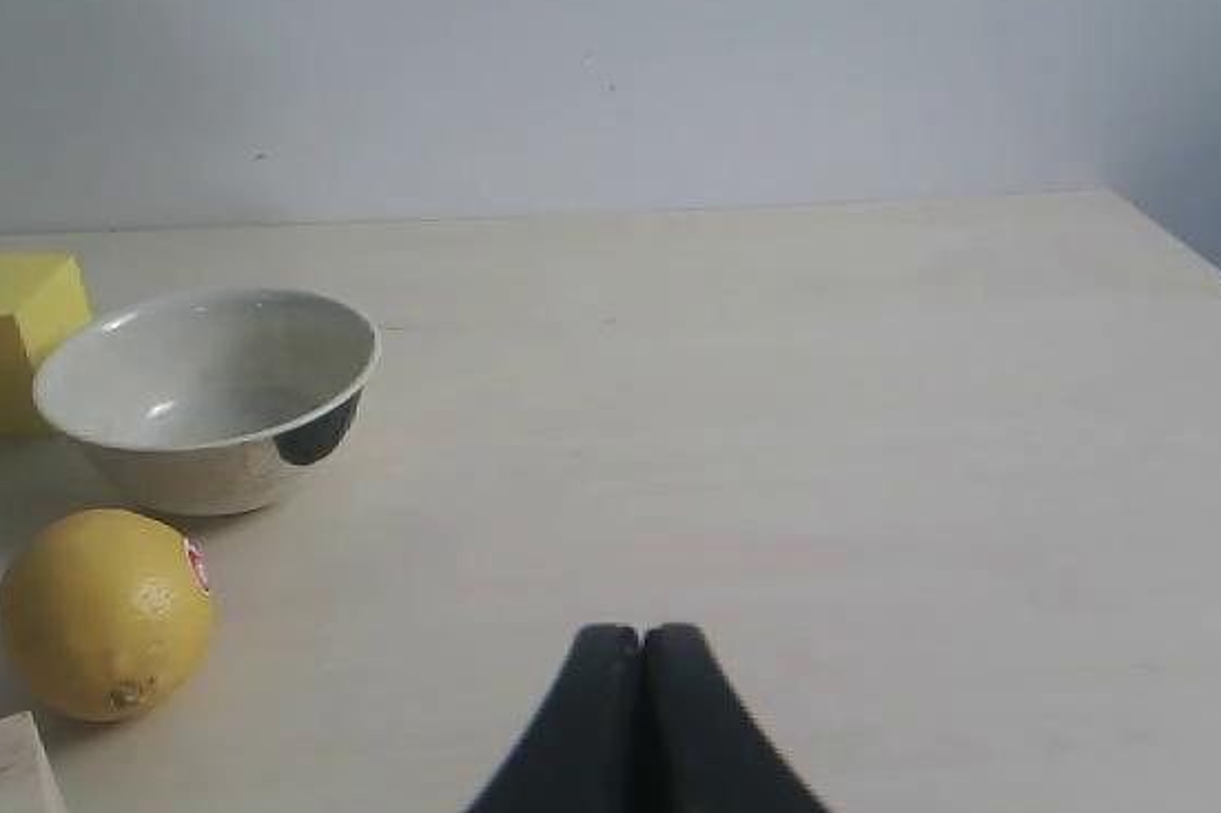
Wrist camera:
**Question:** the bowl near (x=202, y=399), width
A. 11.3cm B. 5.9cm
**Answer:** A

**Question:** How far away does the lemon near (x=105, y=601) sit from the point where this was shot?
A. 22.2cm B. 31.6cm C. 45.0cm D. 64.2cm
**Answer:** B

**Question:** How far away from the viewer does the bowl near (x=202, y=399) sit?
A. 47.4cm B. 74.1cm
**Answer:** A

